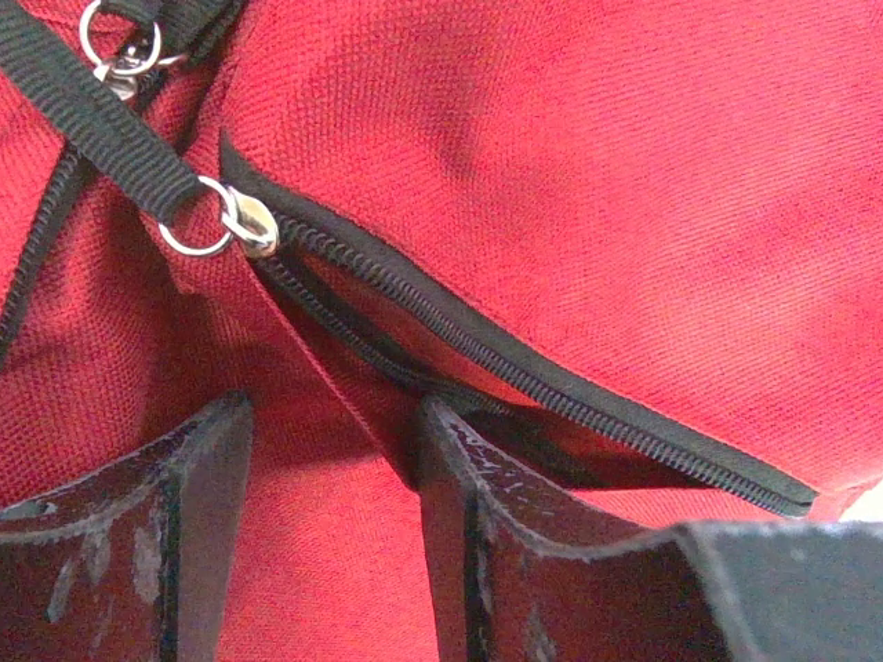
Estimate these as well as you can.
whats the distance to the black zipper at 545,379 from the gripper fingers
(in centimetres) Round it. 5 cm
Is the flat black webbing strap at 88,117 left or right of the robot hand? left
Need depth of the flat black webbing strap at 88,117 from the camera. (in centimetres) Round it. 9 cm
